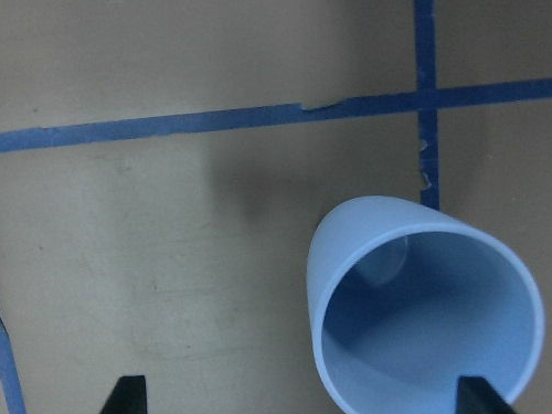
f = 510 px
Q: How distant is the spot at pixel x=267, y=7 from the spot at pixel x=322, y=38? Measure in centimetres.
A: 3.1 centimeters.
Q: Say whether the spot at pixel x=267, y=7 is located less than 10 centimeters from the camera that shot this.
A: No.
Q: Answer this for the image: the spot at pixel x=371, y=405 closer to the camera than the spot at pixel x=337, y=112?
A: Yes.
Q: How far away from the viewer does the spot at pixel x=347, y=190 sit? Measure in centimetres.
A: 26.9 centimeters.
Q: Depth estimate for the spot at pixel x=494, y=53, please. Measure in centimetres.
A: 25.6 centimeters.
